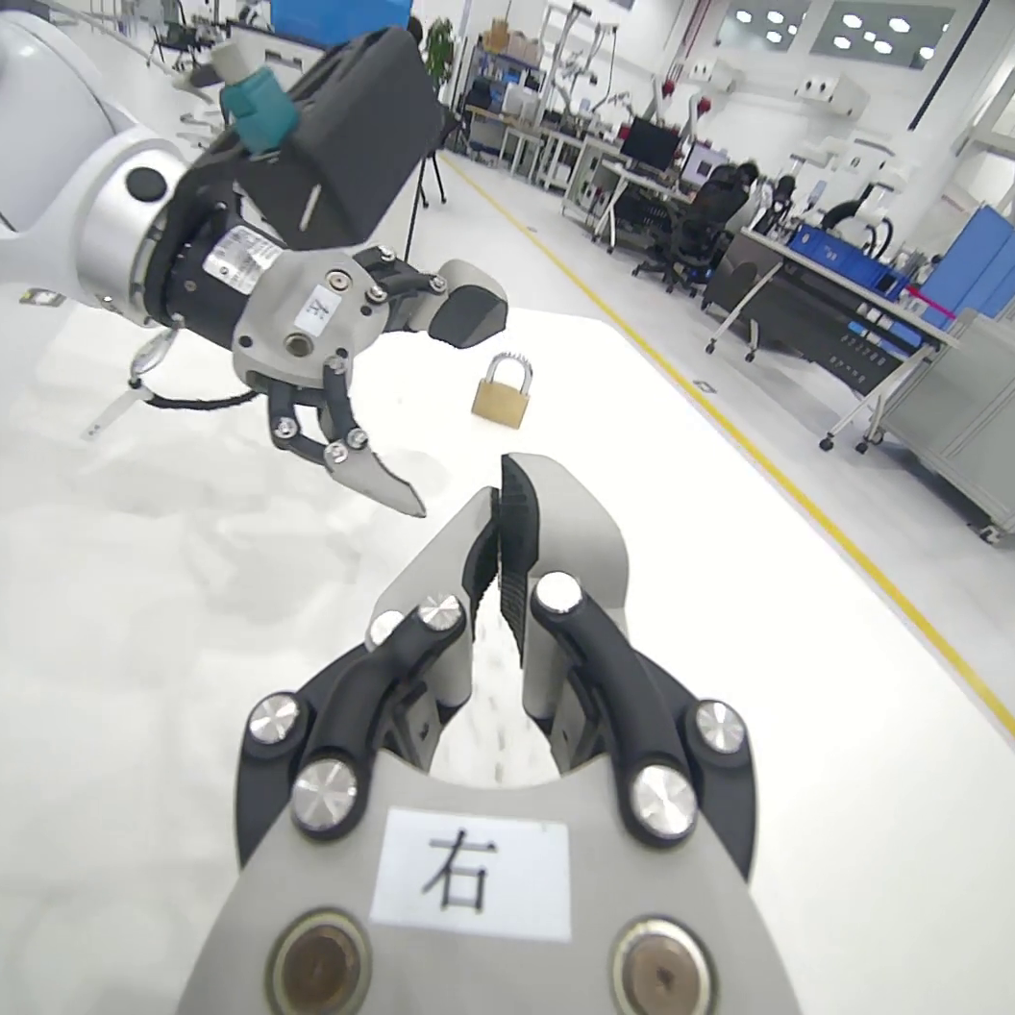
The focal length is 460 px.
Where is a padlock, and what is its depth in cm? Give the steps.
Position in the image: (503, 403)
Edge pixels: (481, 379), (528, 395)
Size in the image = sqrt((528 - 481)^2 + (395 - 379)^2) = 50 px
Actual size ≈ 4.1 cm
Distance = focal length * actual size / size in the image = 460 * 4.1 / 50 = 37.7 cm
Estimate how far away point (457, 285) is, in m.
0.24
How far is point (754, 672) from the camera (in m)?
0.26
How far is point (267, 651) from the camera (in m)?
0.21
